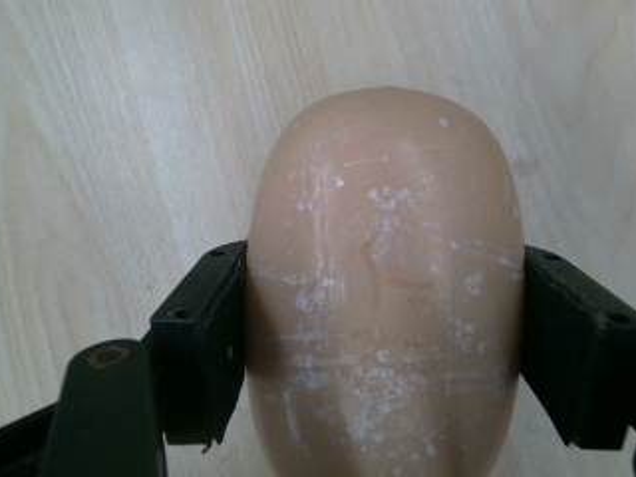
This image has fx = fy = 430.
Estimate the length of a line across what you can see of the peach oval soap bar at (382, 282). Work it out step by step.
Physical size ≈ 5.2 cm
Edges: (247, 282), (521, 282)
Apparent size = 521 − 247 = 274 px
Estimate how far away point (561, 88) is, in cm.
13.2
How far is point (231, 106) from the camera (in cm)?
13.3
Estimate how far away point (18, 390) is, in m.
0.134
